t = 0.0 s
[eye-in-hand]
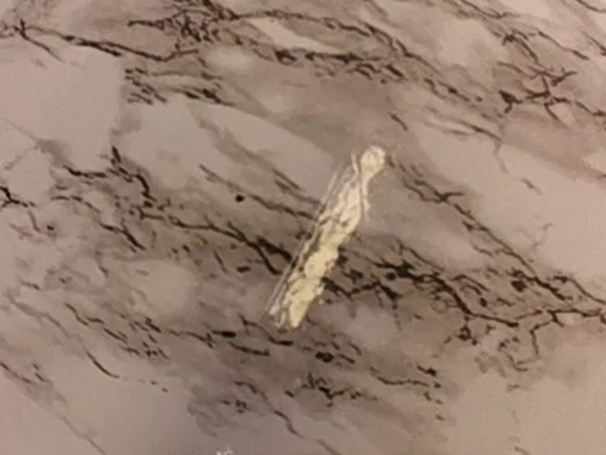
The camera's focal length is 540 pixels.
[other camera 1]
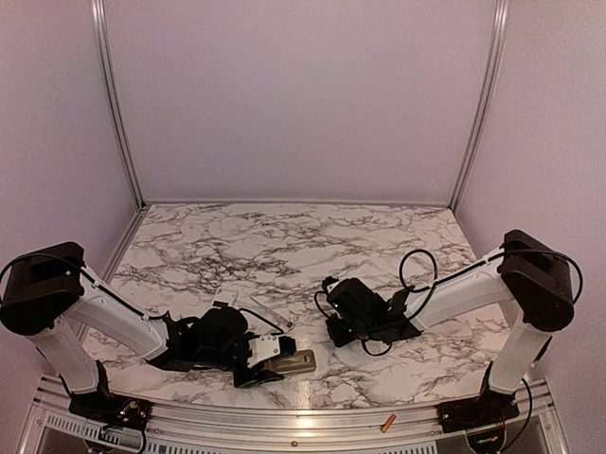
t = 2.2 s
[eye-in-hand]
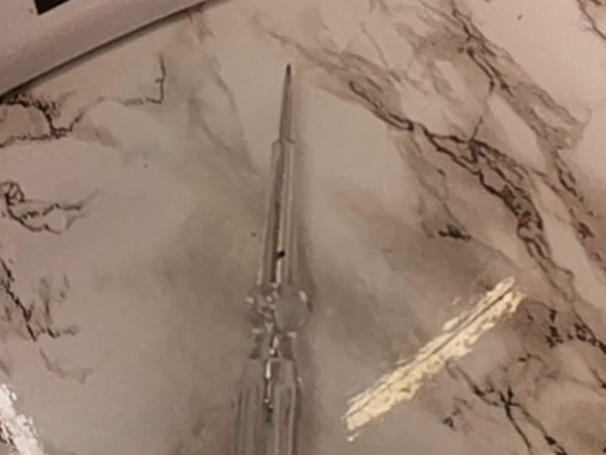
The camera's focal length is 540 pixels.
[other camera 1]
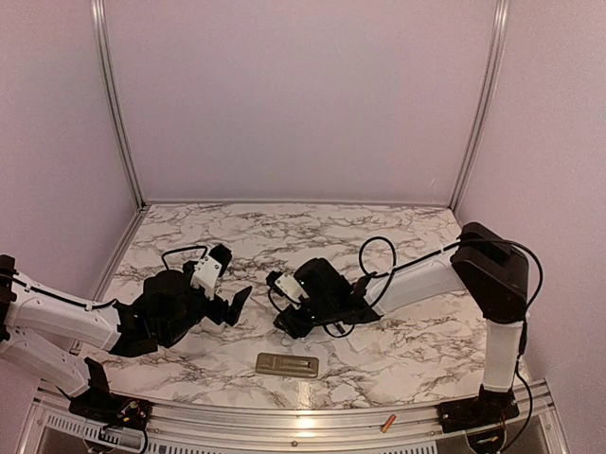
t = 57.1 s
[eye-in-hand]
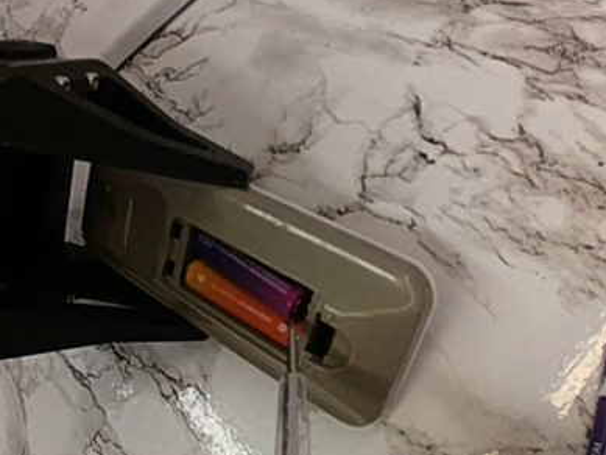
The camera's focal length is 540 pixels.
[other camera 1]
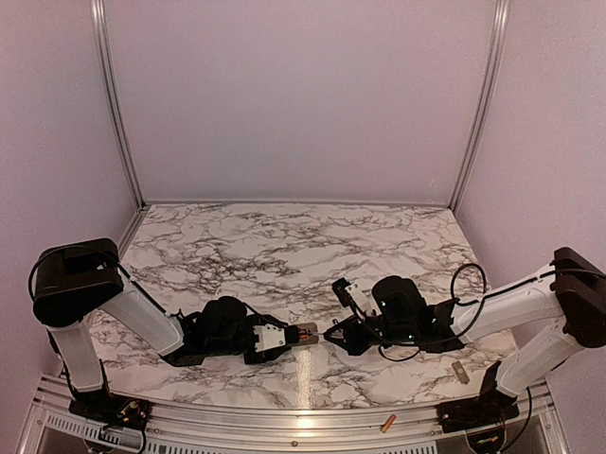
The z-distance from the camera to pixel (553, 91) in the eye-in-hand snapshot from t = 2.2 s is 0.140 m.
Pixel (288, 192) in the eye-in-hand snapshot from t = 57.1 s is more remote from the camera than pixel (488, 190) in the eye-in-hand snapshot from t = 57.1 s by 0.030 m.
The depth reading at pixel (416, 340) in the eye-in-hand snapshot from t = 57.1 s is 0.132 m.
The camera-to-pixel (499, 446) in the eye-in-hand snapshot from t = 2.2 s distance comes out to 0.109 m.
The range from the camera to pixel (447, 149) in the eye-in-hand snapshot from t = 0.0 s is 0.117 m.
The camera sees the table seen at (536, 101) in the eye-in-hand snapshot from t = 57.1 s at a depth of 0.167 m.
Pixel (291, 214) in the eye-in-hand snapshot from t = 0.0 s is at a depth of 0.110 m.
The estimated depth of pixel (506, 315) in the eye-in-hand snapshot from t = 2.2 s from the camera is 0.119 m.
